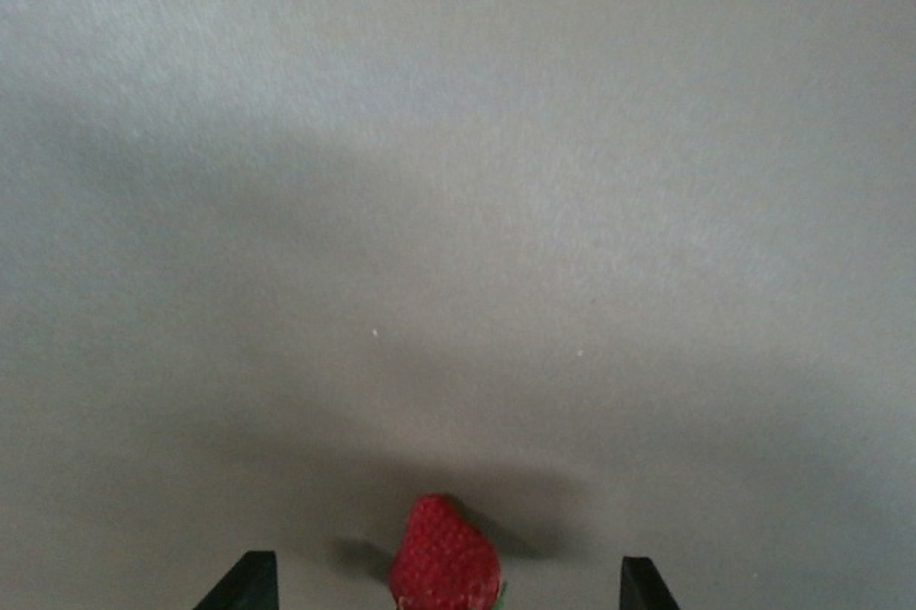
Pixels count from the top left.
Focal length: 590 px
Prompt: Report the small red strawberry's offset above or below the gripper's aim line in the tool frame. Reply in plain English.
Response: The vertical component of the small red strawberry's offset from the gripper axis, in the wrist image, is 9 mm up.

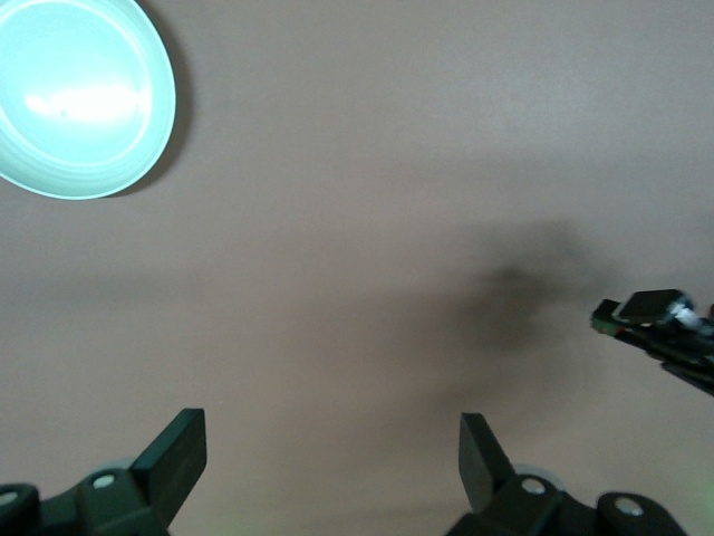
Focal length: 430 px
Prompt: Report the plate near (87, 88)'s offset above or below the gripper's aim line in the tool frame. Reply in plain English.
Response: The vertical component of the plate's offset from the gripper axis, in the wrist image, is 210 mm up.

